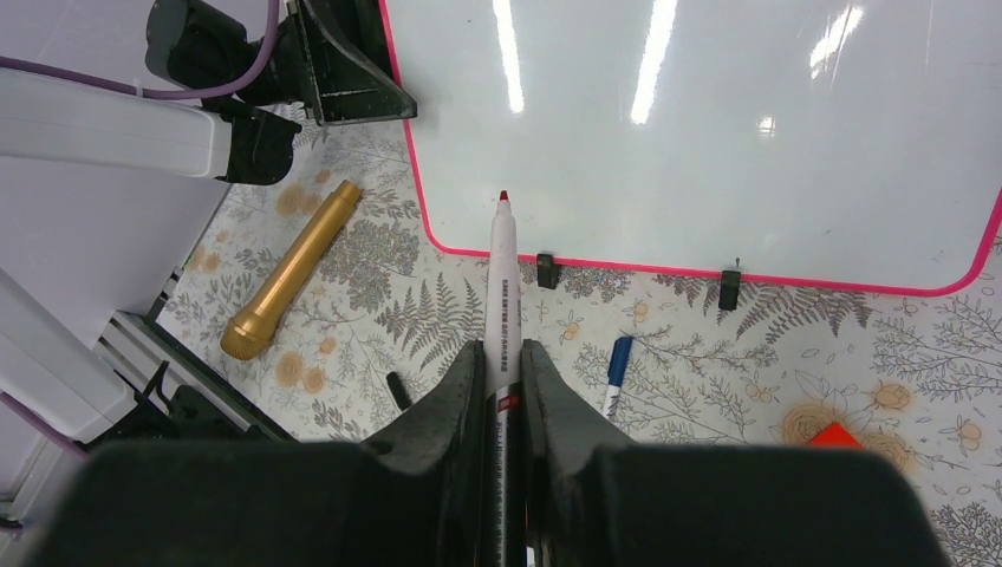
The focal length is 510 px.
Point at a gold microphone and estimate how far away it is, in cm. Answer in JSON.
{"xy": [252, 325], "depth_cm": 56.0}
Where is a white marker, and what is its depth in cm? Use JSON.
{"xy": [502, 522], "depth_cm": 9.8}
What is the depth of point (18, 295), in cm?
37.0
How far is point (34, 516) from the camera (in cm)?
66.1
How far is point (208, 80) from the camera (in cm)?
41.7
